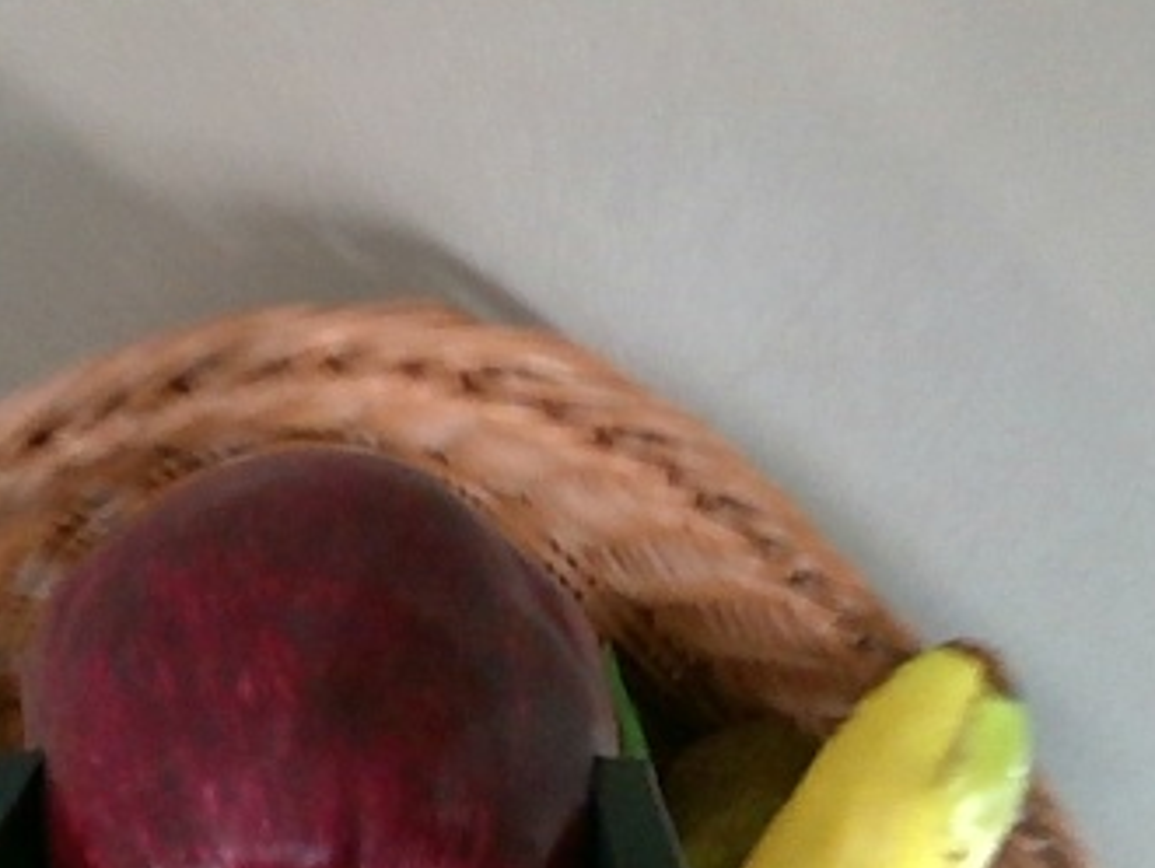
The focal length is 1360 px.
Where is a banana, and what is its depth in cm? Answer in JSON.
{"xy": [883, 848], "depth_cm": 26.5}
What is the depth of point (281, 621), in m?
0.14
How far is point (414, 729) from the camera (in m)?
0.14
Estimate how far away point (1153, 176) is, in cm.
34.1
